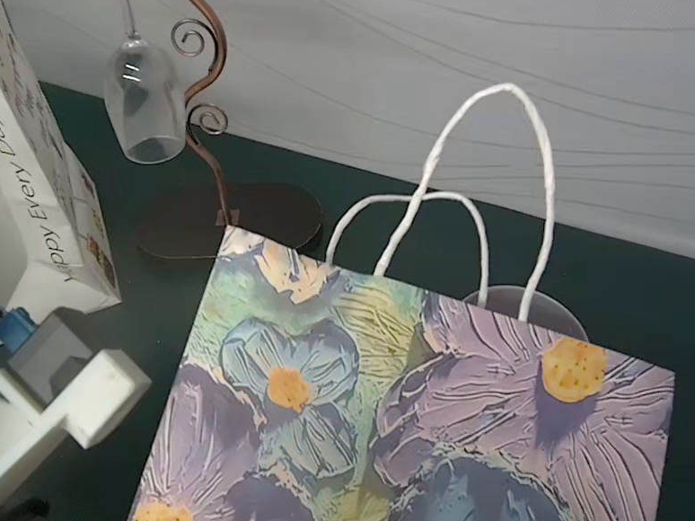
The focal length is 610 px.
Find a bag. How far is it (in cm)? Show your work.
Pixel: (400, 451)
Edge pixels: (191, 334), (657, 489)
Span in the image = √((657 − 191)² + (489 − 334)²) = 491 px
Real span ≈ 19.6 cm
Distance = focal length × real span ÷ span in the image = 610 × 19.6 ÷ 491 = 24.4 cm
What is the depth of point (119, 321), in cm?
62.6
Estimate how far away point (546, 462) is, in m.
0.244
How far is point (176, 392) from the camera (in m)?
0.257
